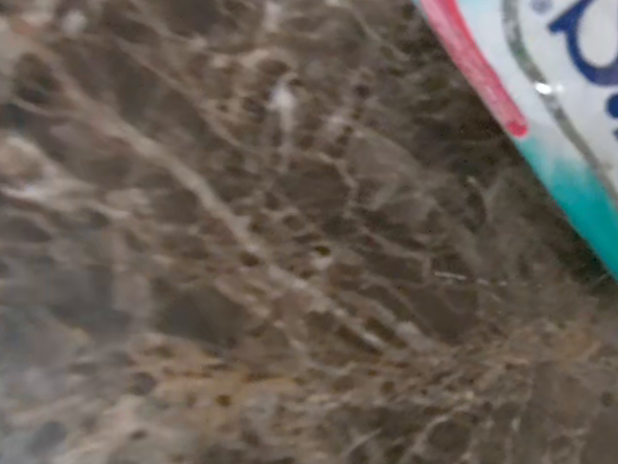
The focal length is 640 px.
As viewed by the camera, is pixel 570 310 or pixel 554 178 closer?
pixel 554 178

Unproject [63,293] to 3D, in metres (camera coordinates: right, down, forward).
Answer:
(-0.033, 0.008, 0.107)

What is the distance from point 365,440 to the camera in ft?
0.376

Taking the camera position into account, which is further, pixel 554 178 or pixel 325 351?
pixel 325 351

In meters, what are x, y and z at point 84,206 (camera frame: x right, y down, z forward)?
(-0.030, -0.004, 0.106)

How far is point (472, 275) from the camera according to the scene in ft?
0.370

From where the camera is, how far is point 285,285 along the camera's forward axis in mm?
110

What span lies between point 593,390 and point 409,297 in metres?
0.043

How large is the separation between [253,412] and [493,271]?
0.046m

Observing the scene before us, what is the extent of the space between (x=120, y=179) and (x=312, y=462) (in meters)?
0.052

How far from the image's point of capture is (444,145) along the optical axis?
10.9 centimetres

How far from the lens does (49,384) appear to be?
10.8cm

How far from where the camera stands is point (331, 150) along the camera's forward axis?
108 mm

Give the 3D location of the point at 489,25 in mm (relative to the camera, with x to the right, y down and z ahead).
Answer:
(23, -25, 79)

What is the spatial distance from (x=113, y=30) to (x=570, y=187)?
0.070 m

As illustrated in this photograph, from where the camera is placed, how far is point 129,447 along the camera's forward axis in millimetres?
111

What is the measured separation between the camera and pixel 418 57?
107 mm

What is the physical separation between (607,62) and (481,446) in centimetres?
7.1

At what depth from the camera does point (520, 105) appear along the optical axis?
0.085 metres
